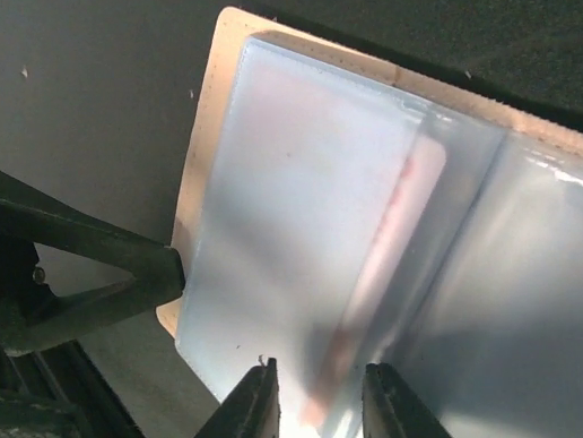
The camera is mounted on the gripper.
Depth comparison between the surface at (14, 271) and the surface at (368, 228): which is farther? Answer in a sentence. Checking the surface at (14, 271) against the surface at (368, 228), the farther from the camera turns out to be the surface at (14, 271).
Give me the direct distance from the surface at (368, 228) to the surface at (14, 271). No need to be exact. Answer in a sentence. A straight line from the surface at (368, 228) to the surface at (14, 271) would be 12 cm long.
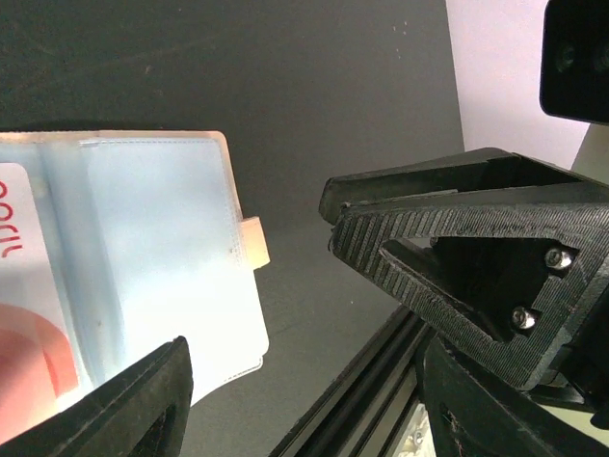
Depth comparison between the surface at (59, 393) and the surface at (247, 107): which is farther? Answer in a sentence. Checking the surface at (59, 393) against the surface at (247, 107), the farther from the camera turns out to be the surface at (247, 107).
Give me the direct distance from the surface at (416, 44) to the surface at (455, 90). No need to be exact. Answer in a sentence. A straight line from the surface at (416, 44) to the surface at (455, 90) would be 18 cm long.
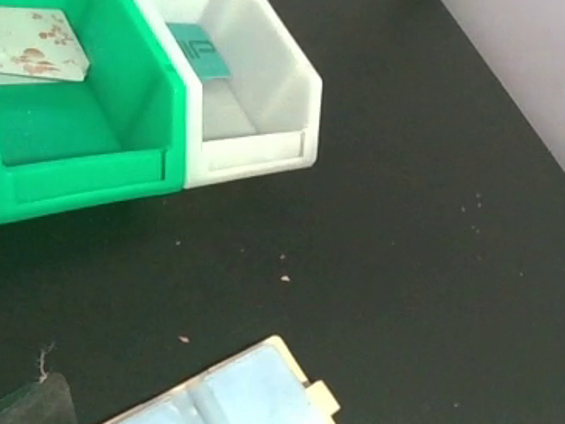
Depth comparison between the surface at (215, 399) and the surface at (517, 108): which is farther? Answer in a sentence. Checking the surface at (215, 399) against the surface at (517, 108), the farther from the camera turns out to be the surface at (517, 108).
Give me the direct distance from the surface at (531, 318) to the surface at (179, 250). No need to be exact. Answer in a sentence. A straight line from the surface at (531, 318) to the surface at (179, 250) would be 34 cm long.
